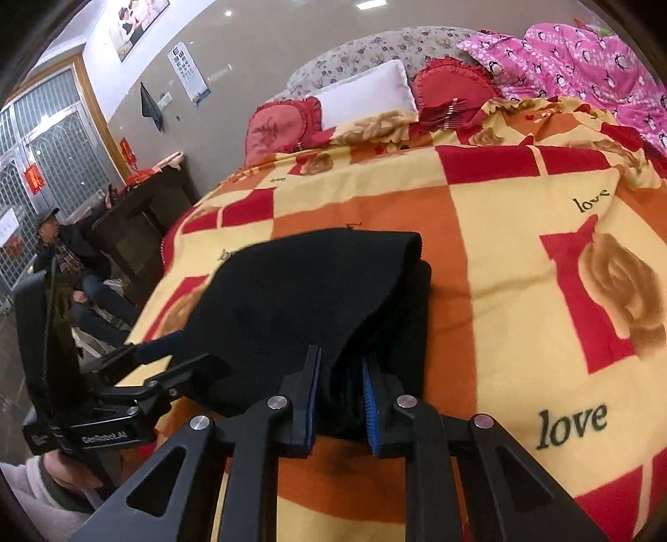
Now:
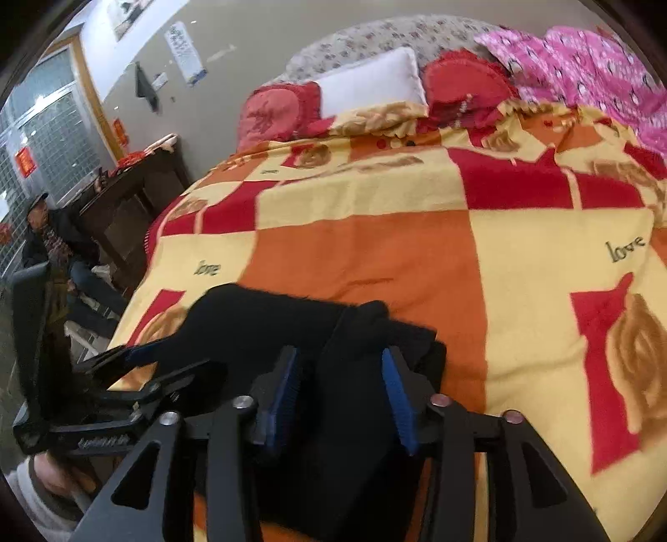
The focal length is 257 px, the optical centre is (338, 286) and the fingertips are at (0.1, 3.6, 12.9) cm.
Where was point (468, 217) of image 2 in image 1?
[448, 189]
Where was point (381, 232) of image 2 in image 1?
[379, 207]
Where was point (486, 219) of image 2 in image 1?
[464, 190]
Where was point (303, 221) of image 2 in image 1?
[314, 206]
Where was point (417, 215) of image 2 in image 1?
[407, 192]
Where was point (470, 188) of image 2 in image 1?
[449, 168]
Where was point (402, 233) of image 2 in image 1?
[396, 206]
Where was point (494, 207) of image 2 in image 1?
[470, 181]
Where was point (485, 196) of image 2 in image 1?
[462, 173]
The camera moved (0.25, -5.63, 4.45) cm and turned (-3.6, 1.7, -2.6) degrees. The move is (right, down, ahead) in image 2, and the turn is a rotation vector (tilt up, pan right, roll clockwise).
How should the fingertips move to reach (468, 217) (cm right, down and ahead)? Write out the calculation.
In image 1: (448, 189)
Lens distortion: too large to triangulate
Depth ≈ 21.7 cm
Right of the camera ≈ 12.4 cm
Down from the camera ≈ -6.6 cm
From the fingertips = (right, down, depth) - fingertips = (12.4, -6.6, 21.7) - (0.1, 3.6, 12.9) = (12.3, -10.2, 8.8) cm
Is that point where the fingertips would close? no
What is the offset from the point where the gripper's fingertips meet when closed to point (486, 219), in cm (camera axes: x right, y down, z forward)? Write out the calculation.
In image 1: (464, 190)
Lens distortion: too large to triangulate
Depth ≈ 20.8 cm
Right of the camera ≈ 14.0 cm
Down from the camera ≈ -6.3 cm
From the fingertips = (right, down, depth) - fingertips = (14.0, -6.3, 20.8) - (0.1, 3.6, 12.9) = (13.9, -9.9, 7.9) cm
Is that point where the fingertips would close? no
